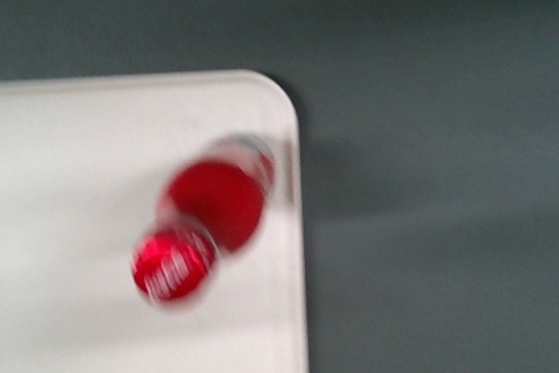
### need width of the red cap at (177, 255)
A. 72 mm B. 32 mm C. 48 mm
B

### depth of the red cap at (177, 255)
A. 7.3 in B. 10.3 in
A

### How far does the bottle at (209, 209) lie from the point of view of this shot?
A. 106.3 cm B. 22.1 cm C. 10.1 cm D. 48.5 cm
B

